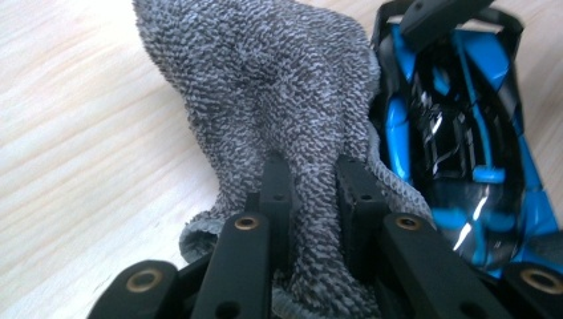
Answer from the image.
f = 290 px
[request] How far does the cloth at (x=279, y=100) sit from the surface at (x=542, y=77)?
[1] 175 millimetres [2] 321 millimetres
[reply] [1] 175 millimetres
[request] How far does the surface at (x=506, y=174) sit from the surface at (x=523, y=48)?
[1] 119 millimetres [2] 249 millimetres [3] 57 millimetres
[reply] [1] 119 millimetres
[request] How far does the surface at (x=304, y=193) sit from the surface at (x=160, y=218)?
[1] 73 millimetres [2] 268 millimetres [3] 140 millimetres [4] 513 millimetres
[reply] [1] 73 millimetres
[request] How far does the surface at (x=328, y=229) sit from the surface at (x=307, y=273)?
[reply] 12 millimetres
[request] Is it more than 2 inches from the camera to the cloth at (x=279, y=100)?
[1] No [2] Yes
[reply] [2] Yes
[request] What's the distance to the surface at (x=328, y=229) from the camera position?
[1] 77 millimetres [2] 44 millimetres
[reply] [1] 77 millimetres
